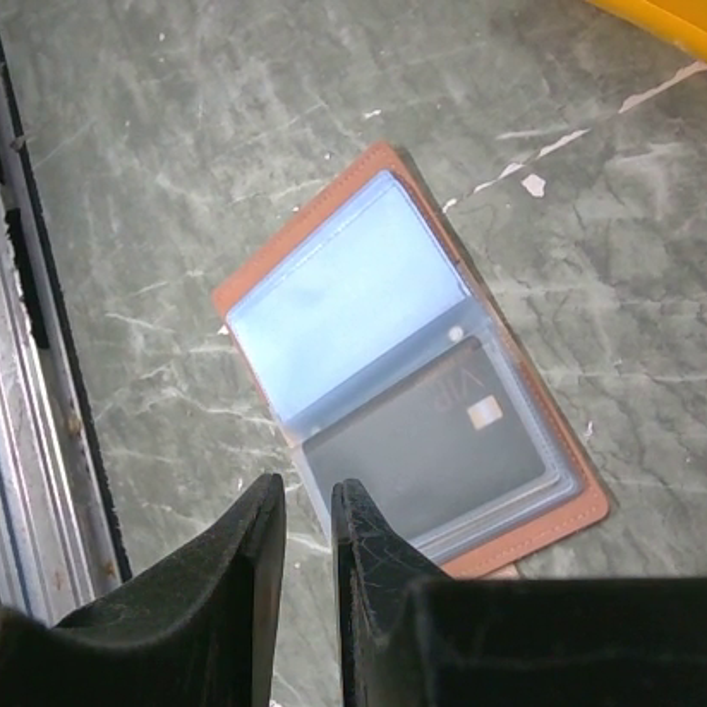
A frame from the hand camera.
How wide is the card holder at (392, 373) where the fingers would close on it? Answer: roughly 9.9 centimeters
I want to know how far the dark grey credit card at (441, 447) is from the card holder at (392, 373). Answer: ~3.4 centimeters
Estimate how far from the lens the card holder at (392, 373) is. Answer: Approximately 25.4 centimeters.
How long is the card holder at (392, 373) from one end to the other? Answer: Looks like 15.9 centimeters.
